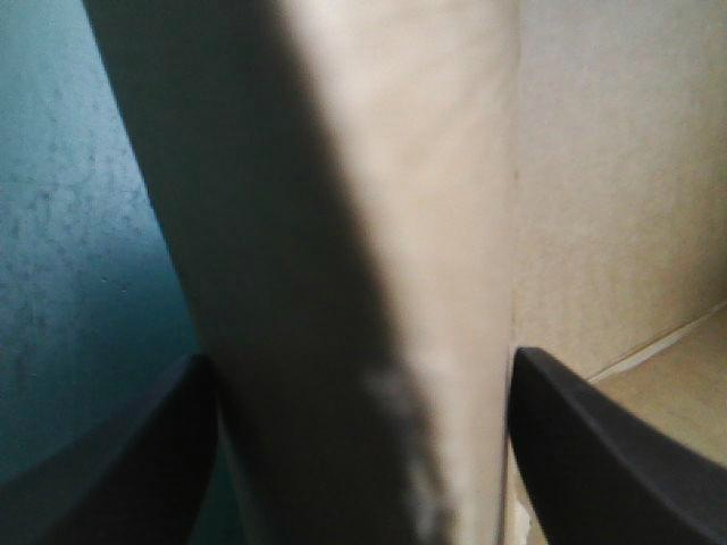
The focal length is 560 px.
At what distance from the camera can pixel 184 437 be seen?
99 mm

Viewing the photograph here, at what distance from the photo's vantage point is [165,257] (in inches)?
11.25

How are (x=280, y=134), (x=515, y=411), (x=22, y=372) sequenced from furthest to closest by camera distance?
(x=22, y=372) → (x=515, y=411) → (x=280, y=134)

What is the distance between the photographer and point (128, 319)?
272 millimetres

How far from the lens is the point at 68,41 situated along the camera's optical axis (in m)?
0.28

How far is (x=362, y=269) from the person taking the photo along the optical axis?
9.1 cm

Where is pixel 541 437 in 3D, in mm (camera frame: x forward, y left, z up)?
(102, -33, -35)

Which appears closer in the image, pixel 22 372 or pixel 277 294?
pixel 277 294

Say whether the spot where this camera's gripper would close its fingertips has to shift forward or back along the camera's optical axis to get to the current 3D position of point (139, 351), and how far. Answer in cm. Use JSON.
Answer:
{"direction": "forward", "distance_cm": 15.1}

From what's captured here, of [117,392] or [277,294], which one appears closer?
[277,294]

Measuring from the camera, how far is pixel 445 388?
100 millimetres

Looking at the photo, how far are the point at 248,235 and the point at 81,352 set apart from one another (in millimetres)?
206

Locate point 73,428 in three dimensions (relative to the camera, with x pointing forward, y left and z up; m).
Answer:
(0.253, 0.127, -0.082)

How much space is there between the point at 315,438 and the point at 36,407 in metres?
0.20

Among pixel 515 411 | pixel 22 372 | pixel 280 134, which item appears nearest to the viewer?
pixel 280 134

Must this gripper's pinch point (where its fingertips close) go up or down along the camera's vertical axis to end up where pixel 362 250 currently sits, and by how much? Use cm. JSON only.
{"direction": "up", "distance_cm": 3.1}

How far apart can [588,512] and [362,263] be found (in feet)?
0.17

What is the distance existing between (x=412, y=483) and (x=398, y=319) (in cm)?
3.2

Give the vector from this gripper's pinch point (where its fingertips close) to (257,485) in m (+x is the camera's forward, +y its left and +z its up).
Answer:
(0.000, 0.023, -0.020)

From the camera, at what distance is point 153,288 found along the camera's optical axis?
28.0 centimetres

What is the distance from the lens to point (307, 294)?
9.3 cm

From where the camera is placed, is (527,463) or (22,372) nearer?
(527,463)

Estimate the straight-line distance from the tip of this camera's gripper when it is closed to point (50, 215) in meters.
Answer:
0.21

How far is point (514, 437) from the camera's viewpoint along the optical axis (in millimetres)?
117

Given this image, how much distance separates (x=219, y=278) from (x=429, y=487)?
0.177 ft

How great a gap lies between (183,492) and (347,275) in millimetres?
49

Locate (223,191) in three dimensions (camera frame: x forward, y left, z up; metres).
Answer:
(0.092, 0.022, 0.009)
